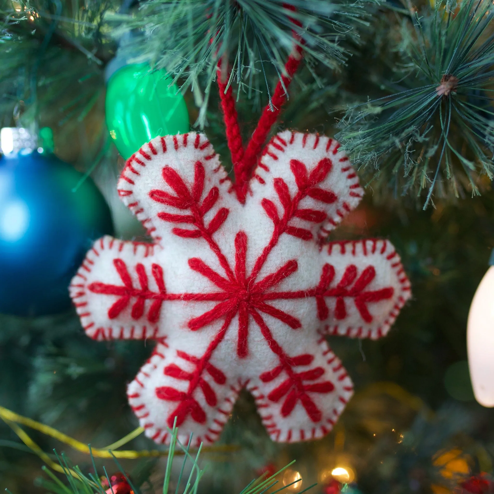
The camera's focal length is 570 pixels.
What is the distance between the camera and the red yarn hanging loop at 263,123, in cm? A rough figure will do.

18 cm

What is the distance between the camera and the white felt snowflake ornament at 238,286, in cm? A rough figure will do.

18 cm

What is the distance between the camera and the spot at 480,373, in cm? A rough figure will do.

18 cm

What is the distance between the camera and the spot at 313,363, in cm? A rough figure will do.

19 cm

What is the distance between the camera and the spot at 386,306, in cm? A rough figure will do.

19 cm

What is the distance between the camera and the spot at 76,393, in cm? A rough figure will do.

24 cm

